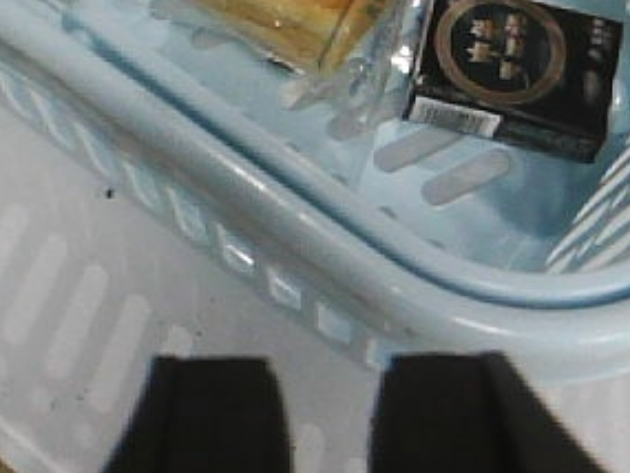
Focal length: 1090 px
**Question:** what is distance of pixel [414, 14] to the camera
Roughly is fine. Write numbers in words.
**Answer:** Forty centimetres.

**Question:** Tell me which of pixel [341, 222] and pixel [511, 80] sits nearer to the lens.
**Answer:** Pixel [341, 222].

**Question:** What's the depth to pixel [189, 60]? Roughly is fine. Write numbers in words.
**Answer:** Forty-two centimetres.

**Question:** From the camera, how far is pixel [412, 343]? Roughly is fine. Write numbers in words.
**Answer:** Twenty-one centimetres.

